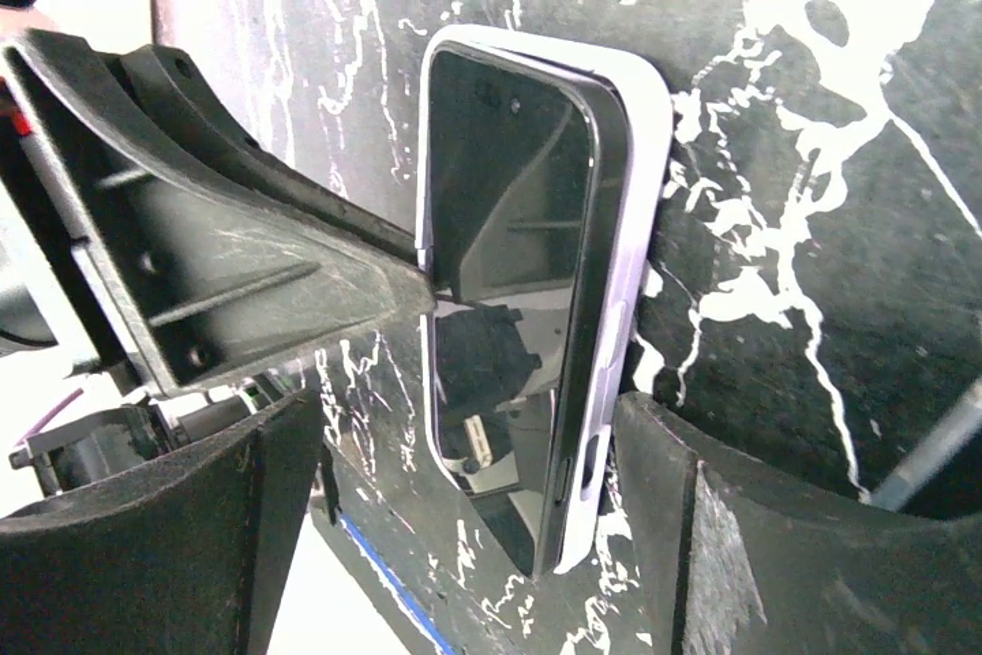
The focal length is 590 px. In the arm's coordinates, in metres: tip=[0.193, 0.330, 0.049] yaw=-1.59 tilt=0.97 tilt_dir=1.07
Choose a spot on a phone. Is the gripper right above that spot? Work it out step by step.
Phone: pixel (505, 178)
Where the gripper would land: (519, 380)
Offset right in the image ≈ -0.006 m
Offset up in the image ≈ 0.054 m
Image right, in the arm's axes = (cos(yaw), sin(yaw)) = (cos(-1.59), sin(-1.59)) = (-0.019, -1.000)
Image up, in the arm's axes = (-sin(yaw), cos(yaw)) = (1.000, -0.019)
Move = offset right * image right + offset up * image up = -0.006 * (-0.019, -1.000) + 0.054 * (1.000, -0.019) = (0.054, 0.005) m
Goal = tip + move = (0.193, 0.330) + (0.054, 0.005) = (0.247, 0.335) m
Distance to move = sqrt(0.054^2 + 0.005^2) = 0.054 m
Lined up (within 0.02 m)? 0.054 >= 0.02, so no
